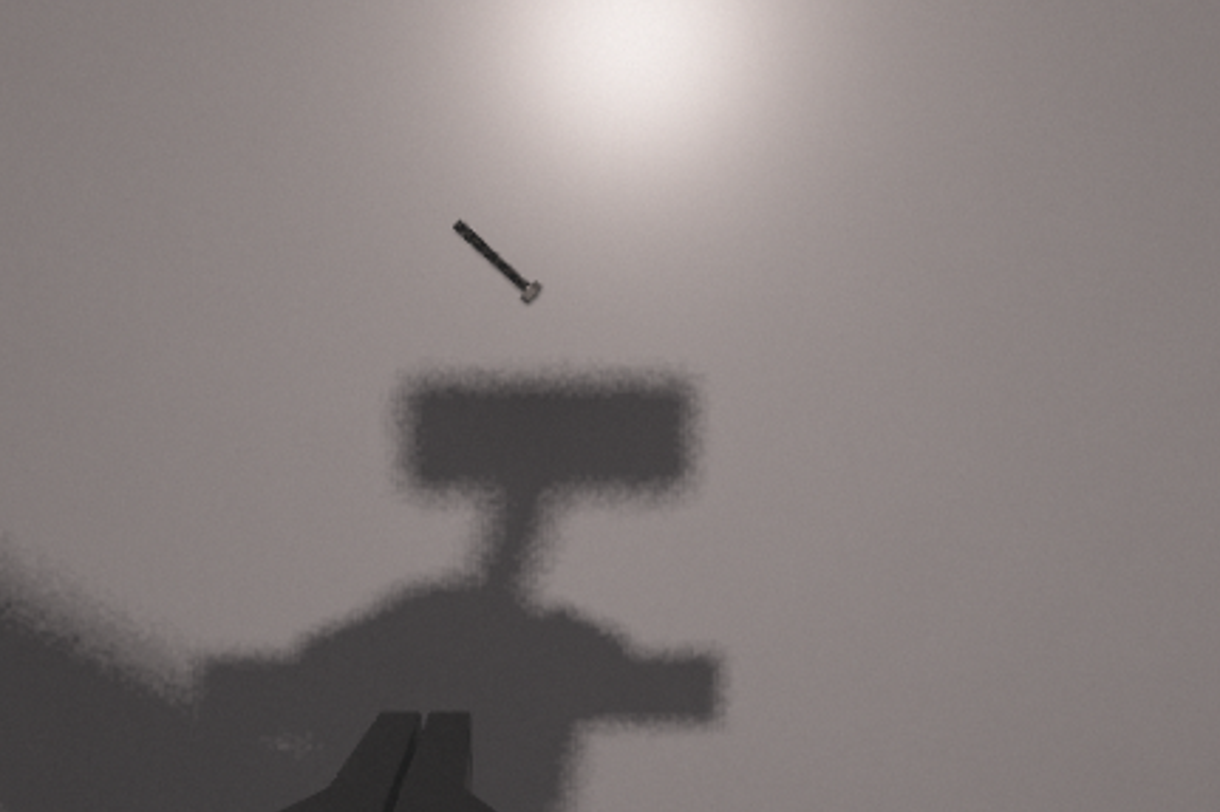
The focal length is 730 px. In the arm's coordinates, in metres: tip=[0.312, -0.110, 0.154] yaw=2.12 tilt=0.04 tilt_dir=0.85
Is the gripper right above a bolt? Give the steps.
Bolt: pixel (499, 261)
Going straight down, the gripper lands at: (497, 538)
Error right in the picture ≈ 0.002 m
Error up in the picture ≈ 0.065 m
Picture right, in the arm's axes = (cos(yaw), sin(yaw)) = (cos(2.12), sin(2.12)) = (-0.522, 0.853)
Picture up, in the arm's axes = (-sin(yaw), cos(yaw)) = (-0.853, -0.522)
Move = error right × picture right + error up × picture up = 0.002 × (-0.522, 0.853) + 0.065 × (-0.853, -0.522) = (-0.056, -0.032) m
Goal = tip + move = (0.312, -0.110) + (-0.056, -0.032) = (0.256, -0.142) m
Length of the move = √((-0.056)² + (-0.032)²) = 0.064 m
Lined up (within 0.02 m)? 0.064 ≥ 0.02, so no
